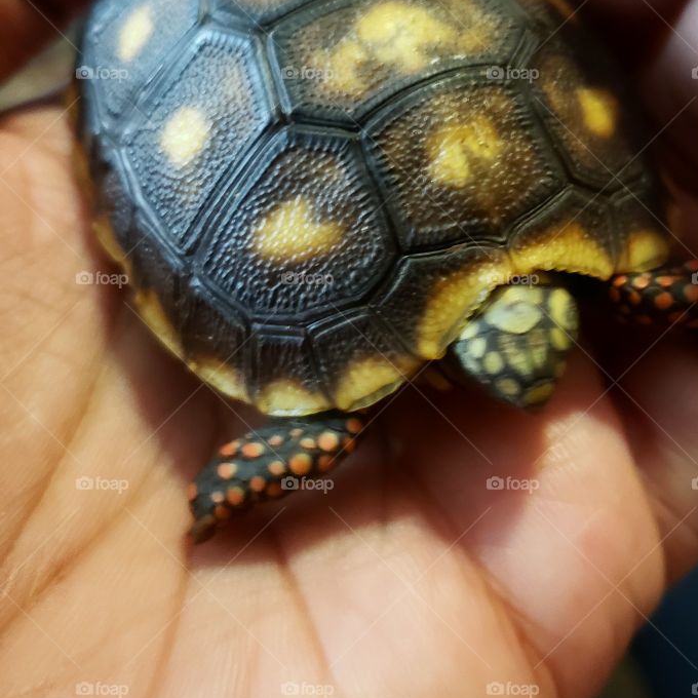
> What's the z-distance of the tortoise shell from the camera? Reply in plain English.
It's roughly 109 mm from the lens.
